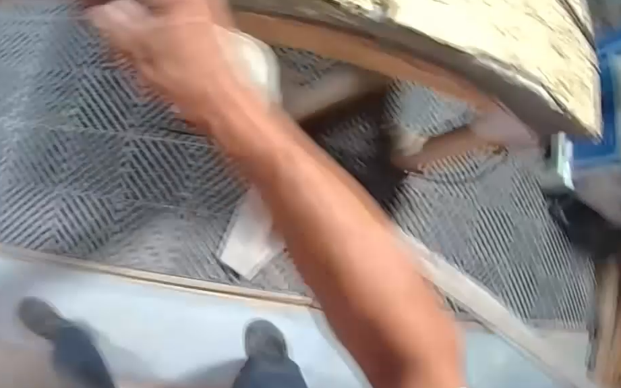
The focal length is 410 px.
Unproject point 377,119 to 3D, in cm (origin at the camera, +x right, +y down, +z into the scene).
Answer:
(23.1, -24.6, 136.2)

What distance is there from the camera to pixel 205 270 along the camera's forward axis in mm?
1181

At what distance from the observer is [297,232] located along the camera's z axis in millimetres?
249

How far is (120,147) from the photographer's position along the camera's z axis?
1129 millimetres

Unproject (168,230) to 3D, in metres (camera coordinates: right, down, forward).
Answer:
(-0.415, 0.106, 1.156)

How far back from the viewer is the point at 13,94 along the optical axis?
3.444ft

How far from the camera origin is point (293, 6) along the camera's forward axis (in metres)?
0.509

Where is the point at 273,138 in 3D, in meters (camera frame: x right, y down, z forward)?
(-0.021, -0.032, 0.236)

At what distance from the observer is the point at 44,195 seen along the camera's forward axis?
105.0 cm

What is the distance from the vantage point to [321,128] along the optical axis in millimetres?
1325

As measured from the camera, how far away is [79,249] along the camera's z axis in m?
1.077

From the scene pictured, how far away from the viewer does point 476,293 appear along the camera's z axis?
1.386m
